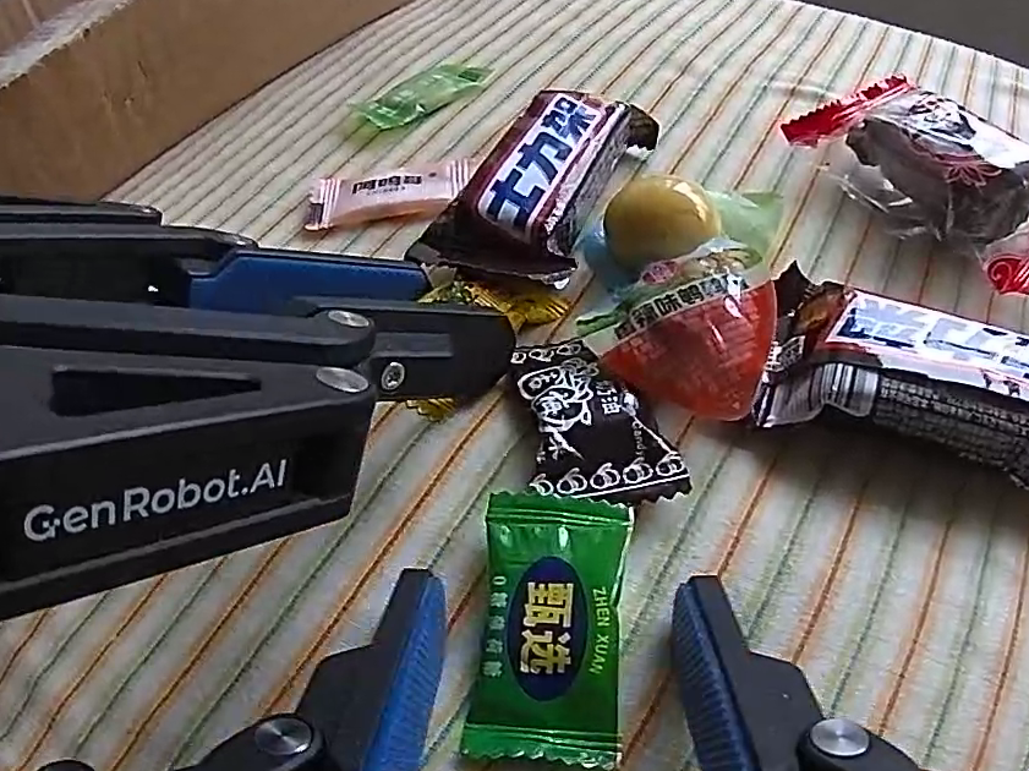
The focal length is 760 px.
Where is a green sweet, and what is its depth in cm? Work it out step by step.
Pixel: (548, 671)
Opposite edges: (486, 623), (618, 636)
Size in pixels = √((618 − 486)² + (636 − 623)²) = 133 px
Physical size ≈ 2.2 cm
Distance = focal length × physical size / size in pixels = 760 × 2.2 / 133 = 12.6 cm
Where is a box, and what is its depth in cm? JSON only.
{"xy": [80, 75], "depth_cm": 19.0}
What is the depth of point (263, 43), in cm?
25.1
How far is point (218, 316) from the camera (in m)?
0.098
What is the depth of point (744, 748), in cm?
7.5
